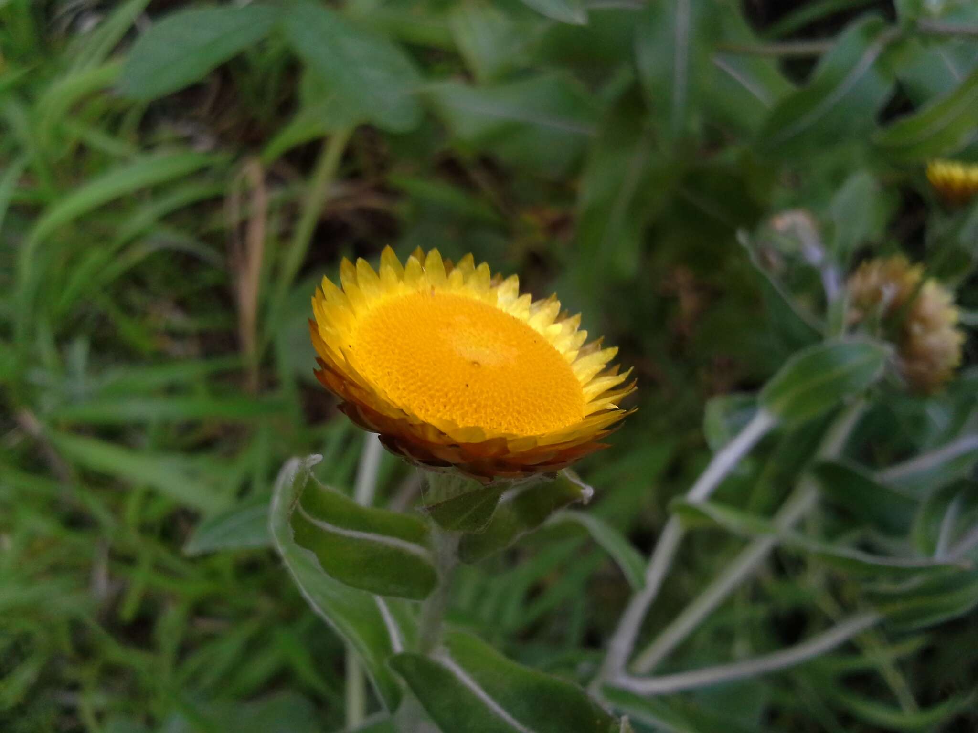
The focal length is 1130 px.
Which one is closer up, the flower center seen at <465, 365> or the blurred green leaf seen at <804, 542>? flower center
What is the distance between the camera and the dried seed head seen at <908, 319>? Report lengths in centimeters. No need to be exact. 19
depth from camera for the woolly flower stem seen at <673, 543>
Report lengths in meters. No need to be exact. 0.18
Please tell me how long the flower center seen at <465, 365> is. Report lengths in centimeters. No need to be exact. 3
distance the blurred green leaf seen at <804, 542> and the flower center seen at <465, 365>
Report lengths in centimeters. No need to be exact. 7
